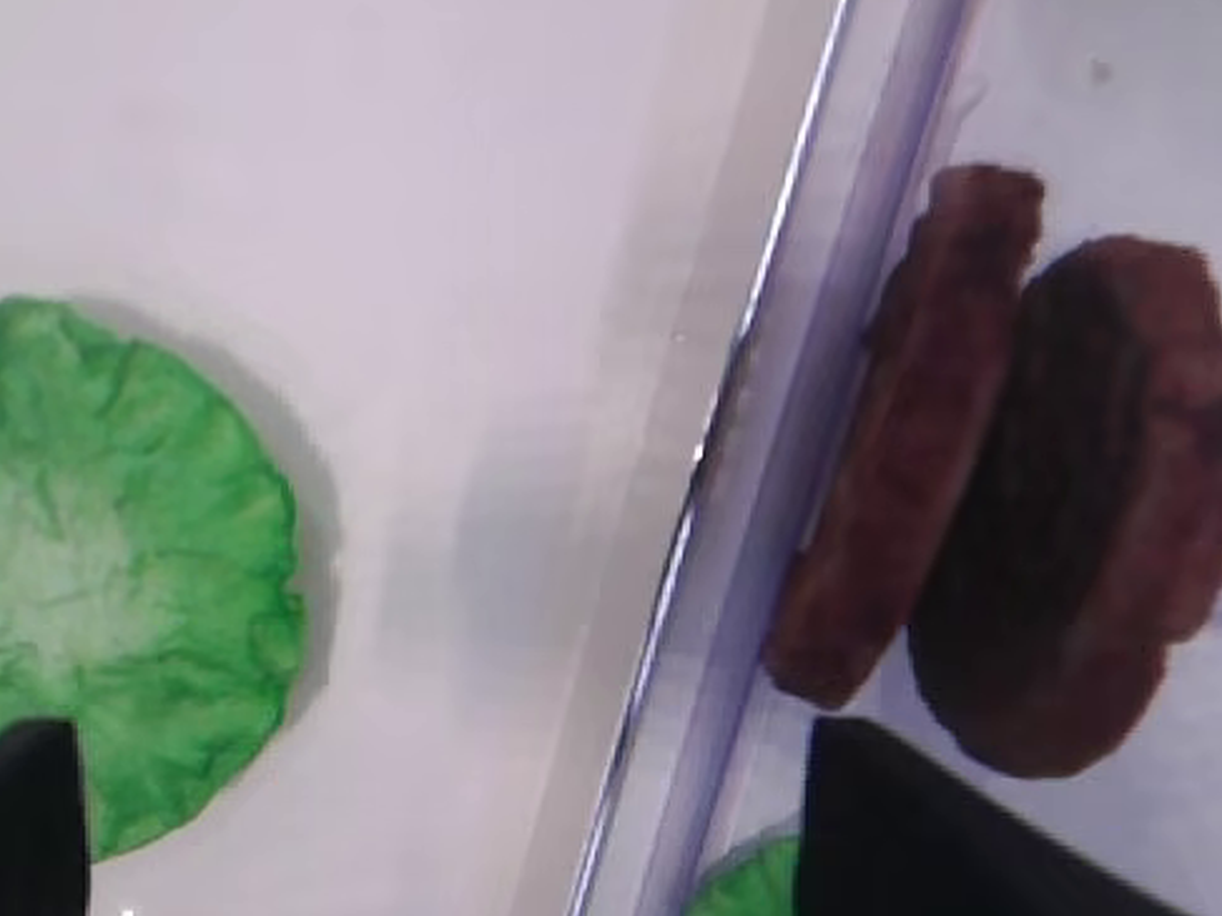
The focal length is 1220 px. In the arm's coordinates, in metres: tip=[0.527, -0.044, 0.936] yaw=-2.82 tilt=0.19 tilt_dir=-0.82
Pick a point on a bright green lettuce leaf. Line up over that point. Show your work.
Bright green lettuce leaf: pixel (6, 515)
Going straight down, the gripper lands at: (494, 523)
Offset right in the picture ≈ -0.101 m
Offset up in the picture ≈ 0.003 m
Picture right, in the arm's axes = (cos(yaw), sin(yaw)) = (cos(-2.82), sin(-2.82)) = (-0.949, -0.316)
Picture up, in the arm's axes = (-sin(yaw), cos(yaw)) = (0.316, -0.949)
Move = offset right · picture right + offset up · picture up = -0.101 · (-0.949, -0.316) + 0.003 · (0.316, -0.949) = (0.097, 0.029) m
New position = tip + move = (0.527, -0.044) + (0.097, 0.029) = (0.624, -0.015) m
Distance to move = √(0.097² + 0.029²) = 0.101 m
Lined up already (within 0.02 m)? 0.101 ≥ 0.02, so no
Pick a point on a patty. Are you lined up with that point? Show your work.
Patty: pixel (1087, 548)
Going straight down, the gripper lands at: (494, 523)
Offset right in the picture ≈ 0.087 m
Offset up in the picture ≈ 0.014 m, ignoring height (the point only appears below the landing spot because of the viewpoint)
Picture right, in the arm's axes = (cos(yaw), sin(yaw)) = (cos(-2.82), sin(-2.82)) = (-0.949, -0.316)
Picture up, in the arm's axes = (-sin(yaw), cos(yaw)) = (0.316, -0.949)
Move = offset right · picture right + offset up · picture up = 0.087 · (-0.949, -0.316) + 0.014 · (0.316, -0.949) = (-0.078, -0.041) m
New position = tip + move = (0.527, -0.044) + (-0.078, -0.041) = (0.449, -0.085) m
Distance to move = √((-0.078)² + (-0.041)²) = 0.088 m
Lined up (within 0.02 m)? 0.088 ≥ 0.02, so no
